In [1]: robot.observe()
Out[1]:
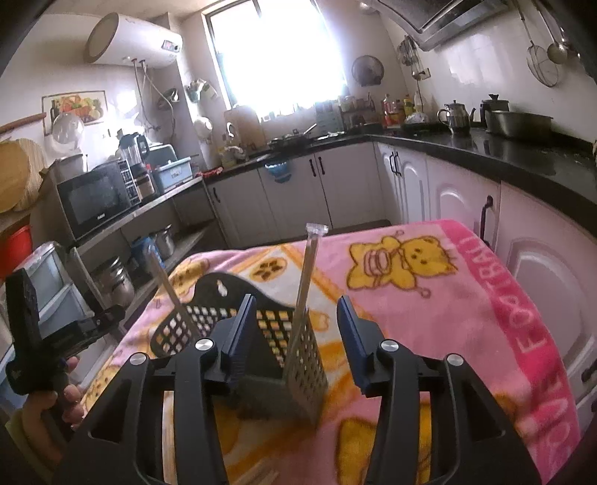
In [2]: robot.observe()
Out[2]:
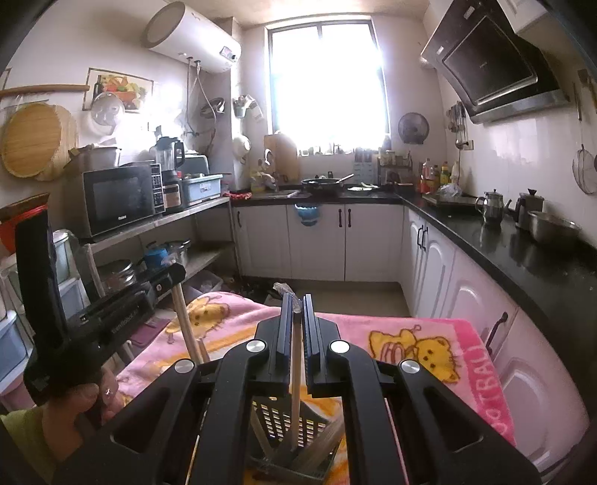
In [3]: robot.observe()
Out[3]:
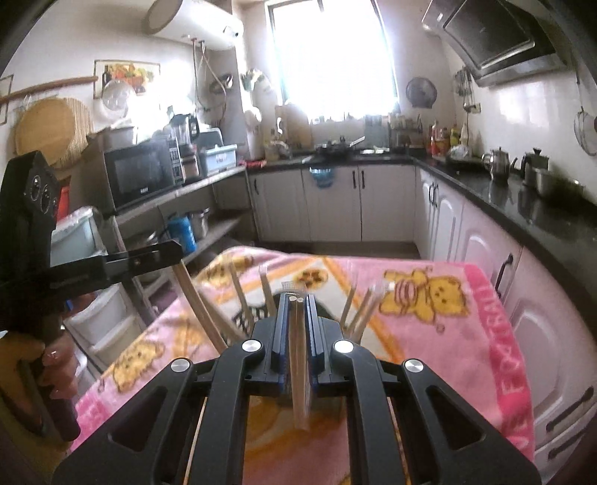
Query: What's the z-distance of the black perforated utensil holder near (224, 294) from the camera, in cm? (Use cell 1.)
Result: 22.1 cm
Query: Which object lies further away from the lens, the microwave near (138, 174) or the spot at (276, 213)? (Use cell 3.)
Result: the spot at (276, 213)
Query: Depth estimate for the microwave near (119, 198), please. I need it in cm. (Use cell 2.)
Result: 75.8 cm
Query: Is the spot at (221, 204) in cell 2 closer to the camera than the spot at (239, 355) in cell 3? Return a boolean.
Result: false
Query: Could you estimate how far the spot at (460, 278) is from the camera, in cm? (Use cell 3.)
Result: 46.1 cm
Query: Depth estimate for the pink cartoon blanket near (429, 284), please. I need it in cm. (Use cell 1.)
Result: 32.5 cm
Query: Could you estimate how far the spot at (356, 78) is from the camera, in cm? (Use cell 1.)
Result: 155.8 cm
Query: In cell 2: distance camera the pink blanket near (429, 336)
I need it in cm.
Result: 44.6 cm
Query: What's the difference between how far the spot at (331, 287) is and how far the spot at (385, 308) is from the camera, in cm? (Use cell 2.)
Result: 32.6 cm
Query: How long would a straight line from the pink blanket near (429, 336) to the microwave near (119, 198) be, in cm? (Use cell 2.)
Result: 119.6 cm
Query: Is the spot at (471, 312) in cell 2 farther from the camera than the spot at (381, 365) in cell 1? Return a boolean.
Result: true
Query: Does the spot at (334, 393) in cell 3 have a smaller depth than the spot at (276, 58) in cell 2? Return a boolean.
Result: true
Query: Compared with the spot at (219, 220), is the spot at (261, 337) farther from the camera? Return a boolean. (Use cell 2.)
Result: false
